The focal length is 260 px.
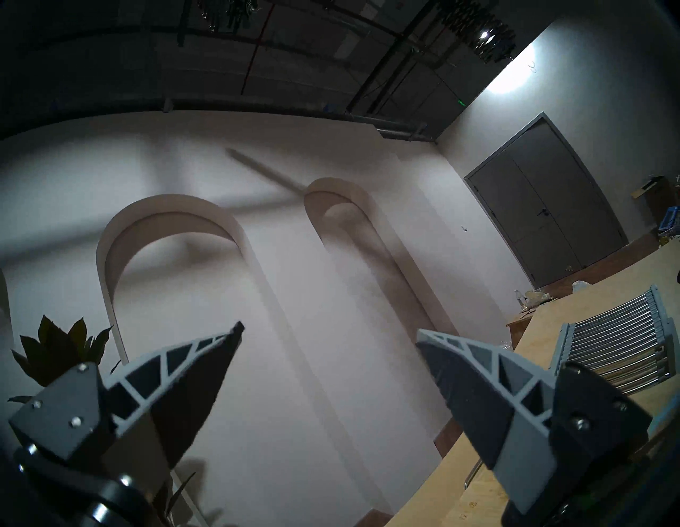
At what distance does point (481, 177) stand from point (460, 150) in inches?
24.03

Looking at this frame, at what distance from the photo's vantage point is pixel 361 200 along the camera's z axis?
2460 millimetres

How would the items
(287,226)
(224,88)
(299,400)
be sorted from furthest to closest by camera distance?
1. (224,88)
2. (287,226)
3. (299,400)

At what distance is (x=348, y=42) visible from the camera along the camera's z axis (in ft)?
11.806

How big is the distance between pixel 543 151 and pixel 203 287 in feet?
14.660

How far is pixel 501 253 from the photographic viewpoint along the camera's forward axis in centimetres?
371.8

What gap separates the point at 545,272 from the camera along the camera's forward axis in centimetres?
357.7

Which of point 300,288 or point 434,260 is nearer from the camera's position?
point 300,288

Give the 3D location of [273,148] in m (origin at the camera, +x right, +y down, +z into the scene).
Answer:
(-0.481, -0.922, 2.053)

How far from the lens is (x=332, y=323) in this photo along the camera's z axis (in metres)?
1.563

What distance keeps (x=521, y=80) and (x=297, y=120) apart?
11.215 ft

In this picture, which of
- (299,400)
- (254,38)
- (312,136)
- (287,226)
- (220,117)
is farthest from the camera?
(254,38)

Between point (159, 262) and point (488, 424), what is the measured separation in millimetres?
1708

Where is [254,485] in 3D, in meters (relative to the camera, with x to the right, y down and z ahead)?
(-0.395, 1.127, 1.123)

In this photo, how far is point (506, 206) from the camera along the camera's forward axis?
3826mm

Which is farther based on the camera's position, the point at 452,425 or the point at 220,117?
the point at 220,117

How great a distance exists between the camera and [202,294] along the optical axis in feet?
4.768

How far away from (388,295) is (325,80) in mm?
3912

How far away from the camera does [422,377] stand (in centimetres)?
193.7

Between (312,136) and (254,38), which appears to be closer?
(312,136)

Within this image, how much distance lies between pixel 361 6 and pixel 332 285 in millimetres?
4107

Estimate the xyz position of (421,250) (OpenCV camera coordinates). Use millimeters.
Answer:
(826, -100, 2367)

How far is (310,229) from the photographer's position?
1.834 m
